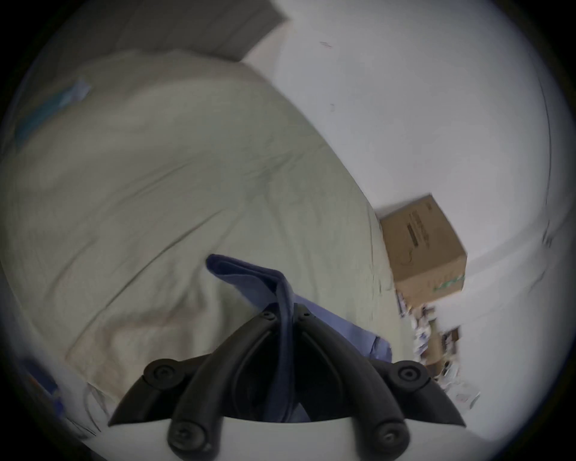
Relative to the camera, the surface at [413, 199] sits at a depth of 107 cm.
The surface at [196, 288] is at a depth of 16 cm.
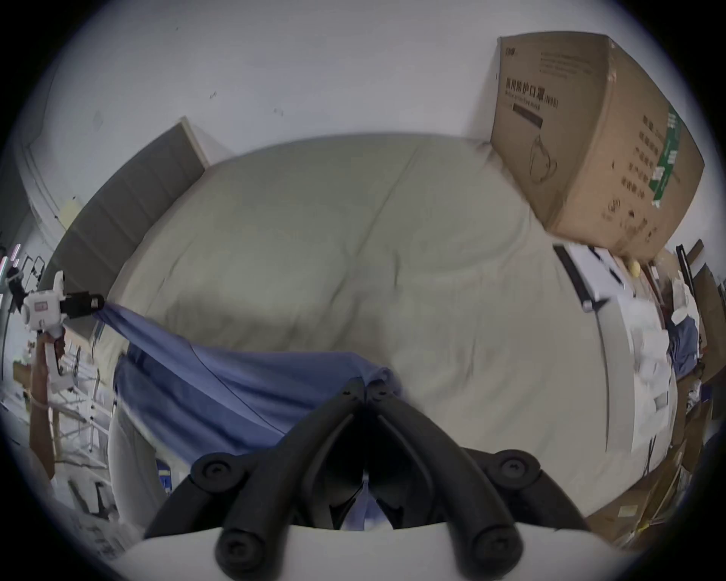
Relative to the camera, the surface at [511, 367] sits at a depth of 24 cm.
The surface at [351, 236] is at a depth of 40 cm.
